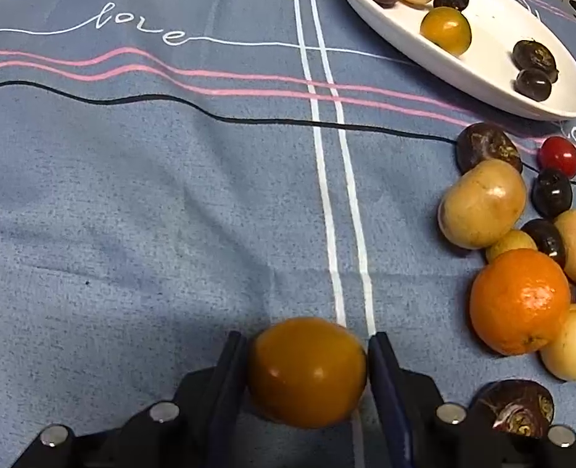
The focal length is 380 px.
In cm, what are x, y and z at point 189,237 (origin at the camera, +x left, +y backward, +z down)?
(3.8, -14.1, 0.1)

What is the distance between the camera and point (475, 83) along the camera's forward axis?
199 millimetres

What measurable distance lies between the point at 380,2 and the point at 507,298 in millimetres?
249

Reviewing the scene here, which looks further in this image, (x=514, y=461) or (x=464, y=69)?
(x=464, y=69)

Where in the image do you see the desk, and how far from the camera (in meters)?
(122, 223), 0.137 meters

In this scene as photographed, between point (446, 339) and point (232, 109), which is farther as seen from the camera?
point (232, 109)

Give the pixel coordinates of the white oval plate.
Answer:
(547, 100)

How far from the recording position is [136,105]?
0.561 feet

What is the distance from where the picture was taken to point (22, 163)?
140 mm

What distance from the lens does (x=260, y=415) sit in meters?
0.12

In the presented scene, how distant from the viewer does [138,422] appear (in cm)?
7.1

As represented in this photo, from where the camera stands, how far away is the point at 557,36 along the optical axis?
1.112 ft

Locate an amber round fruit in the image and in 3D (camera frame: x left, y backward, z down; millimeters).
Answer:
(307, 373), at (-5, -99, 38)

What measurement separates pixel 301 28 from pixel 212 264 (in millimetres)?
184

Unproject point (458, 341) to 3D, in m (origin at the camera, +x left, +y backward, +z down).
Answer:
(-0.073, -0.147, 0.047)

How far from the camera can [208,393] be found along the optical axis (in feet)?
0.28

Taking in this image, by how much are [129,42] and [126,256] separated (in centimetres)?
13.9

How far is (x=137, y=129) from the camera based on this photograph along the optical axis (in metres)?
0.17

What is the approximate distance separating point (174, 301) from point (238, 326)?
25mm

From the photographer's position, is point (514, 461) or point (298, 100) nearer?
point (514, 461)
